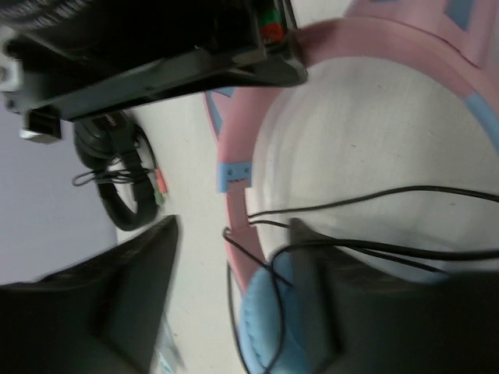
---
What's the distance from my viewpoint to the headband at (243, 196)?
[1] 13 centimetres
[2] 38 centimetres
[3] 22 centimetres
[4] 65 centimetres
3
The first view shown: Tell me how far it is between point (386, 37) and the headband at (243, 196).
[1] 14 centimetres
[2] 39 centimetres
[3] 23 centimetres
1
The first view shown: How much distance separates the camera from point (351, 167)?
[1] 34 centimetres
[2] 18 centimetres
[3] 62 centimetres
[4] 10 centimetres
2
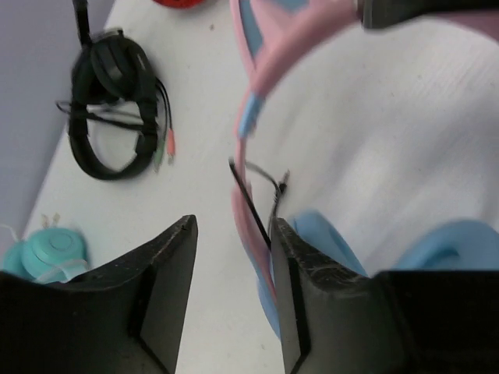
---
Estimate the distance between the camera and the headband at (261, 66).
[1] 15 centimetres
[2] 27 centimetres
1
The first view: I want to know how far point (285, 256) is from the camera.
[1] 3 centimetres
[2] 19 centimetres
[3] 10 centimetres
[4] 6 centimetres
2
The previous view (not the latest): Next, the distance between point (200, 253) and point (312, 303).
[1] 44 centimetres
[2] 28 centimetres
2
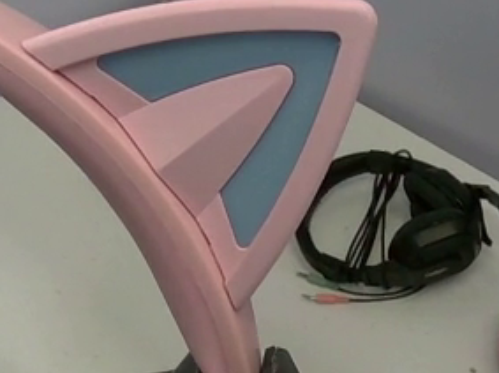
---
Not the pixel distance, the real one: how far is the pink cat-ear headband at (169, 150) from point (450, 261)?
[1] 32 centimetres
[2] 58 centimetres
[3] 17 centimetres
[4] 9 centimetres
2
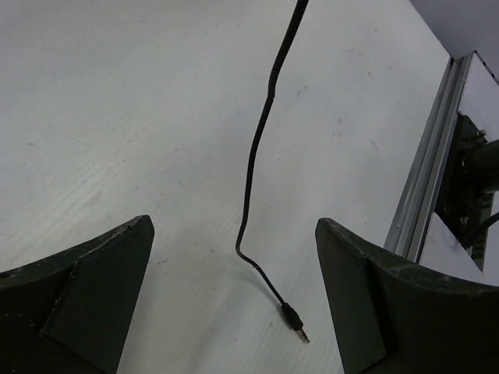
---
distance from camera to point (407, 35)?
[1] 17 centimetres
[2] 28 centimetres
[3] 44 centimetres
3
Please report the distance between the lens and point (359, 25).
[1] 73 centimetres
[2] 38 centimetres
2
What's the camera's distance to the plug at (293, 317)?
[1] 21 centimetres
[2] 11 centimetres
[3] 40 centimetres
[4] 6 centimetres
1
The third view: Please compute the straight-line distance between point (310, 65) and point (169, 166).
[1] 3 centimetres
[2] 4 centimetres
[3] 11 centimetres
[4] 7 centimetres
1
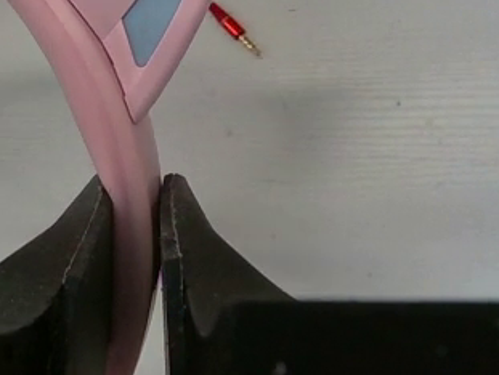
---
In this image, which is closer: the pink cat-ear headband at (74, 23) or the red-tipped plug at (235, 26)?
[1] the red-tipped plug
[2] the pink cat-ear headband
2
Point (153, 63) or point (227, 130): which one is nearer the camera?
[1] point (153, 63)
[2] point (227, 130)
1
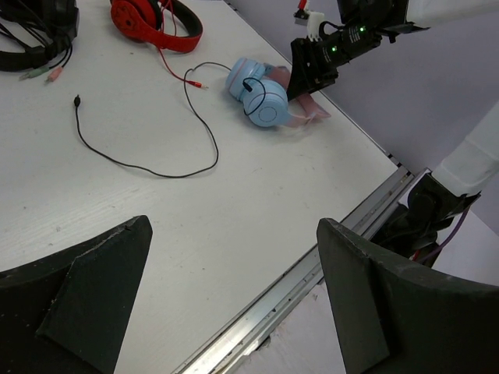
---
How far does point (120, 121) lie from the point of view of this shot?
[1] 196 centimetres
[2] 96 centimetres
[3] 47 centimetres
3
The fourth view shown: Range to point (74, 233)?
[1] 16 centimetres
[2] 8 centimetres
1
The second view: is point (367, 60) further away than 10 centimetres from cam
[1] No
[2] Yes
2
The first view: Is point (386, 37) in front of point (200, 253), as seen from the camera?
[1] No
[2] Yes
2
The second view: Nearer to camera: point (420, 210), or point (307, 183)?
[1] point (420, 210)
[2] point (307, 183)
1
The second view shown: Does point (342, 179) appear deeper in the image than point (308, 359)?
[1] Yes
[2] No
1
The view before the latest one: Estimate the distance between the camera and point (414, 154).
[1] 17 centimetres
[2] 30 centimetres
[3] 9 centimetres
2
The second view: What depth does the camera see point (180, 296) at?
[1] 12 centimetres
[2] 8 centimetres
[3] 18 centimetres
1
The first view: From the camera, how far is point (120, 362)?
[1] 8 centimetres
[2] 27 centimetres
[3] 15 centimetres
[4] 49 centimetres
1
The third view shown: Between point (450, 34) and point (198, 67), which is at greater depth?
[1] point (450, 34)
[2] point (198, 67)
1
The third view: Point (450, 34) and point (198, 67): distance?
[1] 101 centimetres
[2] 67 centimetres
2
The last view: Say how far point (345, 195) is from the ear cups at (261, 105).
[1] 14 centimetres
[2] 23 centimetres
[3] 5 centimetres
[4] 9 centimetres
2
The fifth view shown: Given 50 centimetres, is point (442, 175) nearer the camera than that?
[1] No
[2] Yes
2
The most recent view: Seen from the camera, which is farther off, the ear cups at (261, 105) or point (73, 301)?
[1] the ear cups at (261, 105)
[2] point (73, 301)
1
